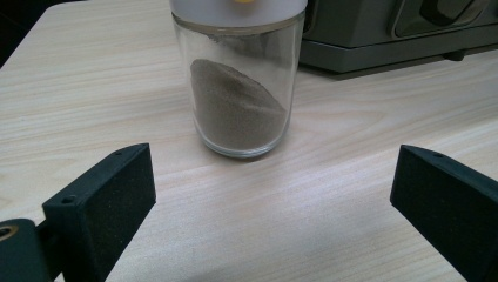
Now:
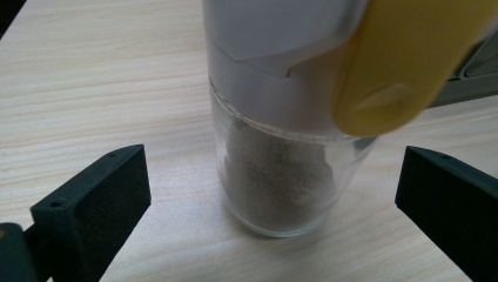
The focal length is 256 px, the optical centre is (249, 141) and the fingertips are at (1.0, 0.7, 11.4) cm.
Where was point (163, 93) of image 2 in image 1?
[154, 73]
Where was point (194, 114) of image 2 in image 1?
[179, 86]
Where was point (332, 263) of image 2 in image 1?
[288, 178]
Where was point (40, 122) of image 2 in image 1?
[52, 98]
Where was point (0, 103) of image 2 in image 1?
[19, 87]
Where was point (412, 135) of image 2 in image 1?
[363, 92]
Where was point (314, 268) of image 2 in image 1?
[272, 181]
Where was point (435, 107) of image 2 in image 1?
[385, 72]
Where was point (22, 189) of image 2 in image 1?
[38, 141]
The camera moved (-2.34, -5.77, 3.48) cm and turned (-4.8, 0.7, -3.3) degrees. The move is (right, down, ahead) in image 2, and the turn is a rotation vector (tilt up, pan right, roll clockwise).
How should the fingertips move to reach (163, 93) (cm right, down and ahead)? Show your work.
Same point in image 1: (154, 73)
Lens distortion: small
Without the rotation = (154, 73) rotated by (4.8, -0.7, 3.3) degrees = (153, 43)
Parallax in y = 43 - 93 = -50 px
Pixels from centre = 43 - 141 = -98 px
Depth = (focal length * move down - pixels from centre * move ahead) / parallax = (256 * (-5.77) - (-98) * 3.48) / (-50) = (-1477.12 - (-341.04)) / (-50) = -1136.08 / (-50) = 22.7 cm
Right of the camera = (x - centre x) * depth / focal length = (163 - 249) * 22.7 / 256 = -7.6 cm
Down from the camera = (y - centre y) * depth / focal length = (93 - 141) * 22.7 / 256 = -4.3 cm
From the fingertips = (right, down, depth) - fingertips = (-7.6, -4.3, 22.7) - (1.0, 0.7, 11.4) = (-8.6, -5.0, 11.3) cm
Between the fingers? no
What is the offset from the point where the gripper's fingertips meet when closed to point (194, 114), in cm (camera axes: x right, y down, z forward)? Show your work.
Same point in image 1: (179, 86)
Lens distortion: small
Without the rotation = (179, 86) rotated by (4.8, -0.7, 3.3) degrees = (178, 59)
Parallax in y = 59 - 114 = -55 px
Pixels from centre = 59 - 141 = -82 px
Depth = (focal length * move down - pixels from centre * move ahead) / parallax = (256 * (-5.77) - (-82) * 3.48) / (-55) = (-1477.12 - (-285.36)) / (-55) = -1191.76 / (-55) = 21.7 cm
Right of the camera = (x - centre x) * depth / focal length = (194 - 249) * 21.7 / 256 = -4.7 cm
Down from the camera = (y - centre y) * depth / focal length = (114 - 141) * 21.7 / 256 = -2.3 cm
From the fingertips = (right, down, depth) - fingertips = (-4.7, -2.3, 21.7) - (1.0, 0.7, 11.4) = (-5.7, -3.0, 10.3) cm
Between the fingers? no
